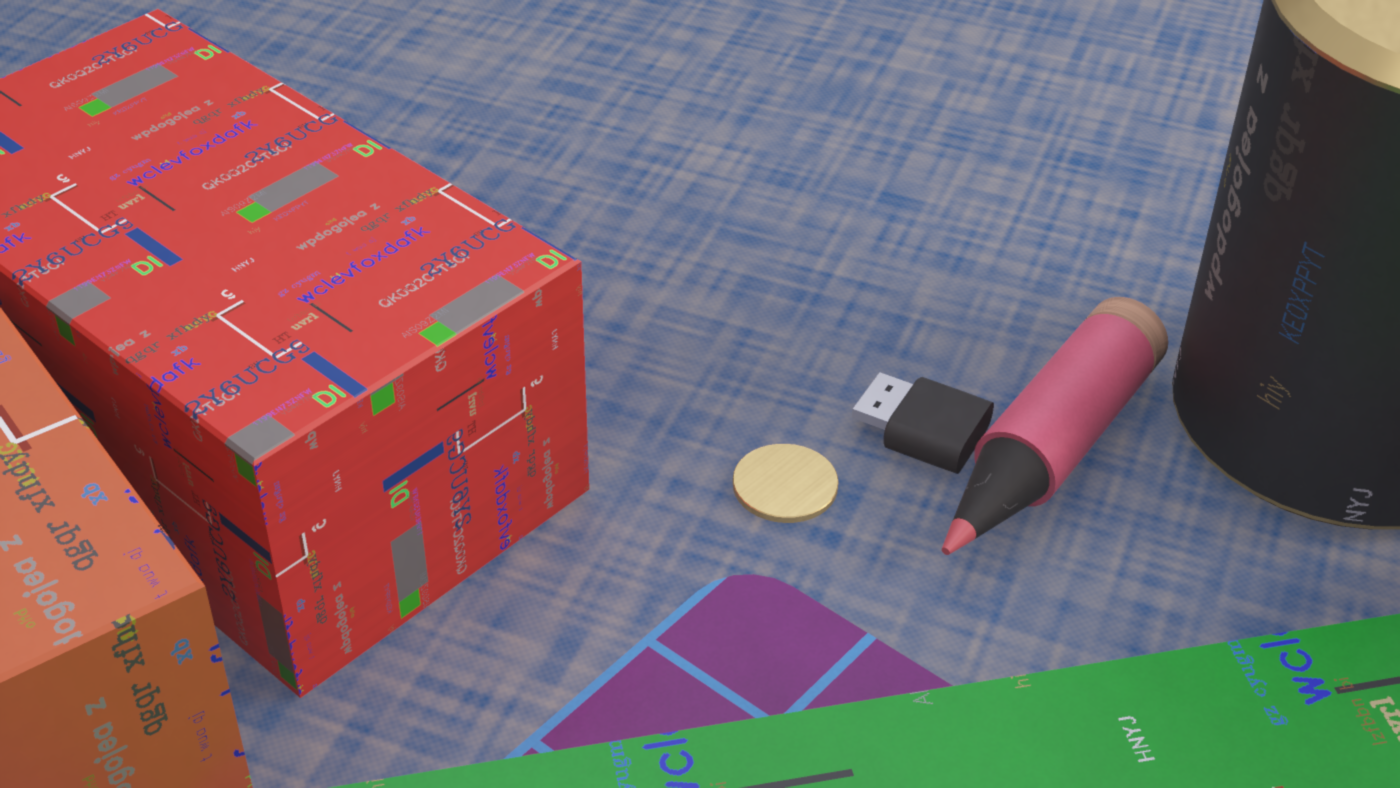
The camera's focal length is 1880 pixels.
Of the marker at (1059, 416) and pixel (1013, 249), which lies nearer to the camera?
The marker at (1059, 416).
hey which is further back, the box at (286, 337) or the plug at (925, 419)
The plug.
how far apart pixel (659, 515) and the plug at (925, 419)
6.2 centimeters.
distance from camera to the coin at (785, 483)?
40.0 centimeters.
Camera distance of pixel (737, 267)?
45.9 centimeters.
